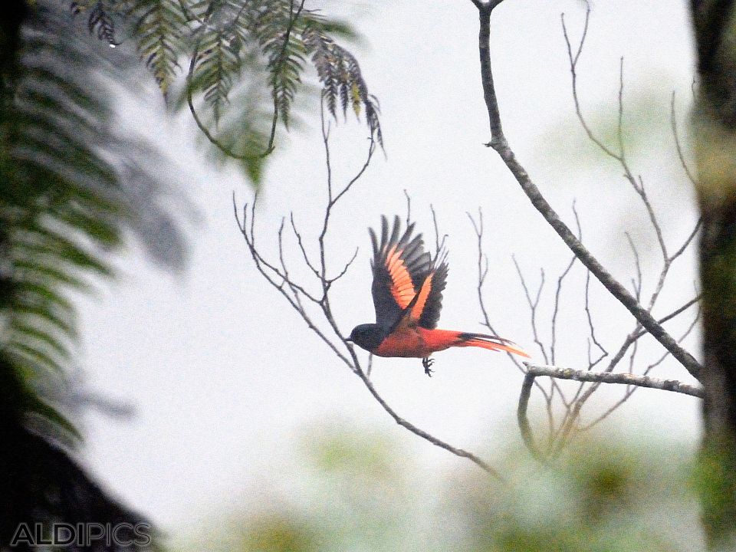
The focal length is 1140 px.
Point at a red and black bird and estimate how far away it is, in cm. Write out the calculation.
Pixel: (412, 302)
Edge pixels: (371, 230), (440, 349)
Size in the image = √((440 - 371)² + (349 - 230)²) = 138 px
Actual size ≈ 13.5 cm
Distance = focal length · actual size / size in the image = 1140 · 13.5 / 138 = 111.5 cm
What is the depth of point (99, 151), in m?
1.004
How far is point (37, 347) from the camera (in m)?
0.908
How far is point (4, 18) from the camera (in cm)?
95.0
